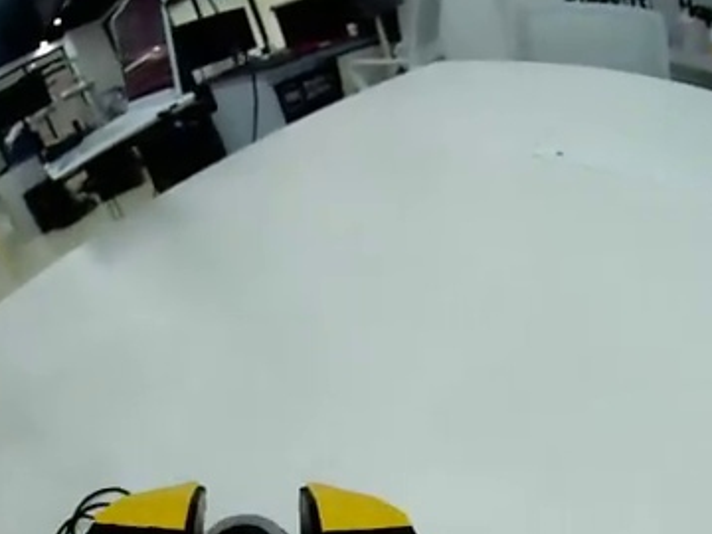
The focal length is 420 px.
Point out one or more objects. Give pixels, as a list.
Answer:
- rings (82, 523)

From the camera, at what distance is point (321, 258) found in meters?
0.336

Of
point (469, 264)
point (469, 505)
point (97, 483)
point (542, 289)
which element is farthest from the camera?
point (469, 264)

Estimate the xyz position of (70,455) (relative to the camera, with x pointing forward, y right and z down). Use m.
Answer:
(0.195, -0.171, 0.120)

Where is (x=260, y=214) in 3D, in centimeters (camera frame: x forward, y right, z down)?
(42.6, -9.9, -5.5)

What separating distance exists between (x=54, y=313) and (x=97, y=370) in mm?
146

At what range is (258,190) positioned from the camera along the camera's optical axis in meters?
0.485

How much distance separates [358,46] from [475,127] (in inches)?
75.32

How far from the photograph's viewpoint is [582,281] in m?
0.253

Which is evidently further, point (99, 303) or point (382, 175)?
point (382, 175)

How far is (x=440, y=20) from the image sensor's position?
5.906ft

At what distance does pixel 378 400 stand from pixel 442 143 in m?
0.373

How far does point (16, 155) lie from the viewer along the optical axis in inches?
109.61

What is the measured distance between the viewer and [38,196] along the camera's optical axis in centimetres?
284.9

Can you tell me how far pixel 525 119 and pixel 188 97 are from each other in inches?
20.11

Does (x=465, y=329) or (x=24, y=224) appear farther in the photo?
(x=24, y=224)

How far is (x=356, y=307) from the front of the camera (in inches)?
10.87

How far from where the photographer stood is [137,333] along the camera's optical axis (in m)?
0.293
